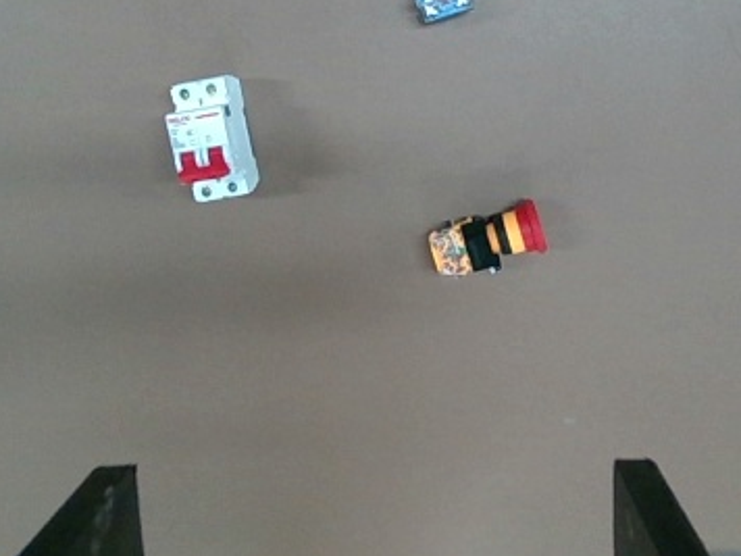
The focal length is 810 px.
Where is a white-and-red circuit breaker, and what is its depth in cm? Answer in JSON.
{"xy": [209, 128], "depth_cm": 49.4}
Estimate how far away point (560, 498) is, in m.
0.607
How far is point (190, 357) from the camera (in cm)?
58.6
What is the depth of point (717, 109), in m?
0.558
